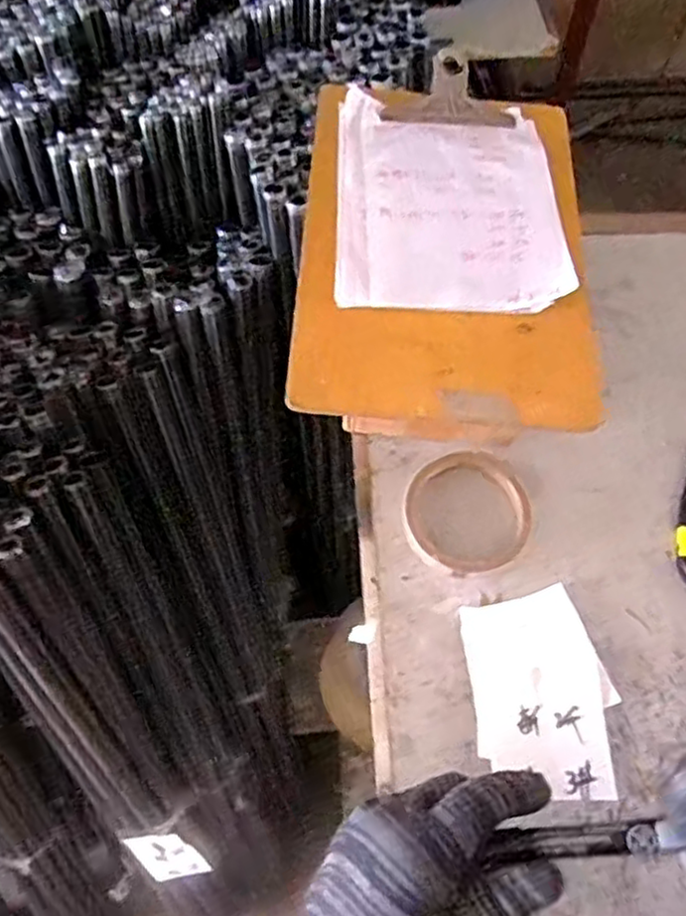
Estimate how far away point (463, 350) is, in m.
0.479
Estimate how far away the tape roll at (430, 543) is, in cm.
51.5
